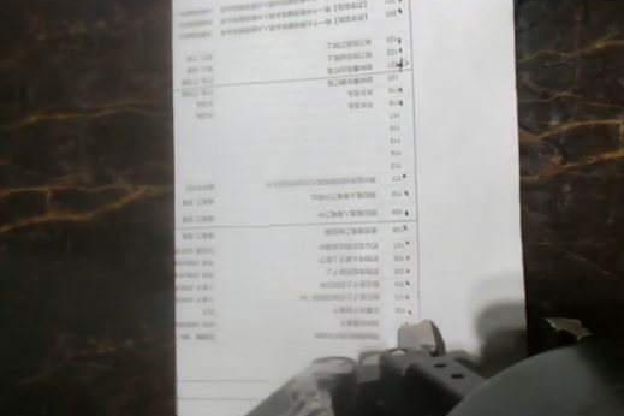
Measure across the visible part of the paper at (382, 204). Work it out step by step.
Physical span ~ 15.0 cm
Edges: (176, 208), (519, 203)
Apparent span = sqrt((519 - 176)**2 + (208 - 203)**2) = 343 px
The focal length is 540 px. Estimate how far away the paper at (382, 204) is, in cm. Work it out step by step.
Distance = focal length * physical span / apparent span = 540 * 15.0 / 343 = 23.6 cm
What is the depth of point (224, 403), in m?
0.237
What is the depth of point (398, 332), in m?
0.224
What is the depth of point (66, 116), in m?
0.253
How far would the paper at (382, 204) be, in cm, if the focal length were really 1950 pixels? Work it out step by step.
Distance = focal length * physical span / apparent span = 1950 * 15.0 / 343 = 85.3 cm
